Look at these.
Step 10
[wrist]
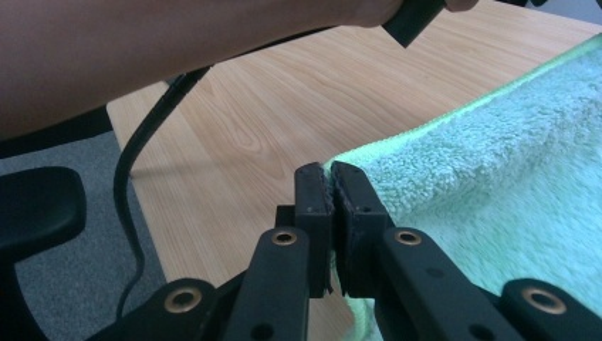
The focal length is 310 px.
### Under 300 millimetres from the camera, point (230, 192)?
yes

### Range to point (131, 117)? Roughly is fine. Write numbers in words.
three hundred eleven millimetres

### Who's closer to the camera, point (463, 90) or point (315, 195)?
point (315, 195)

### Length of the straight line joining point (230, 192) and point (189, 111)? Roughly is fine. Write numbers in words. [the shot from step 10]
one hundred twenty-seven millimetres

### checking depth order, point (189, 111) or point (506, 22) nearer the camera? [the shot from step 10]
point (189, 111)

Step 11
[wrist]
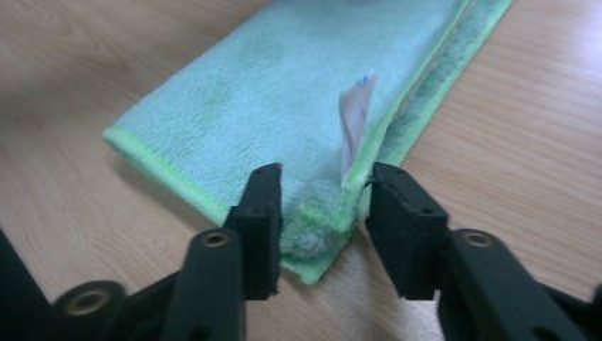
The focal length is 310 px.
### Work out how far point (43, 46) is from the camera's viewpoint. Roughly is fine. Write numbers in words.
two hundred twenty-seven millimetres

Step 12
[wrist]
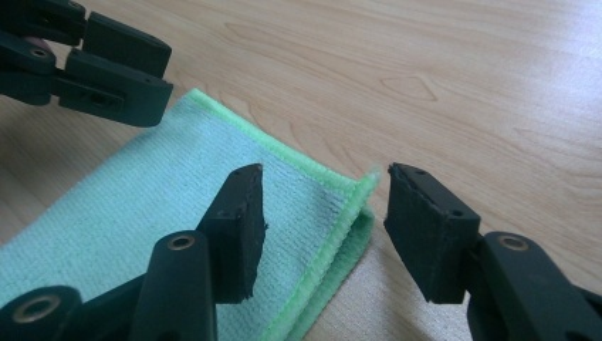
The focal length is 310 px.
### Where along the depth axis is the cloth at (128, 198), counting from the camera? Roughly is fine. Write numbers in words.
one hundred thirty-eight millimetres

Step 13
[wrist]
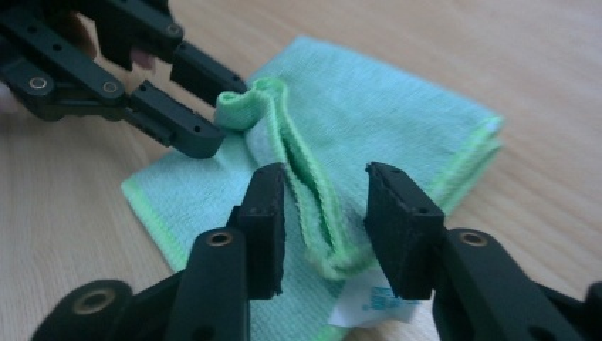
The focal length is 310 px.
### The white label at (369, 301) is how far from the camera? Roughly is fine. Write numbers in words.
ninety-four millimetres

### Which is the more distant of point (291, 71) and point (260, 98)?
point (291, 71)

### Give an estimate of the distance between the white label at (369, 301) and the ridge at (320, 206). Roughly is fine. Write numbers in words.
thirty-six millimetres

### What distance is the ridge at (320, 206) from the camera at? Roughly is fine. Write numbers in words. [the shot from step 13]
one hundred fourteen millimetres

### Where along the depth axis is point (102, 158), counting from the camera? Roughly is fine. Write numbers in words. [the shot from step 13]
one hundred eighty-two millimetres

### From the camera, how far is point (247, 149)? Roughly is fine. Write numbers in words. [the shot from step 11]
one hundred thirty millimetres

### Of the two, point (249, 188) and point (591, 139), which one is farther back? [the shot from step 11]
point (591, 139)

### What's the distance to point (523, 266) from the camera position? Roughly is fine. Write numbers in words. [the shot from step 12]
fifty-nine millimetres

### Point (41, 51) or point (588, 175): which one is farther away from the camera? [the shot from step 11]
point (41, 51)

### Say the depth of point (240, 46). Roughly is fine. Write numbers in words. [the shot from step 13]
two hundred thirty-four millimetres

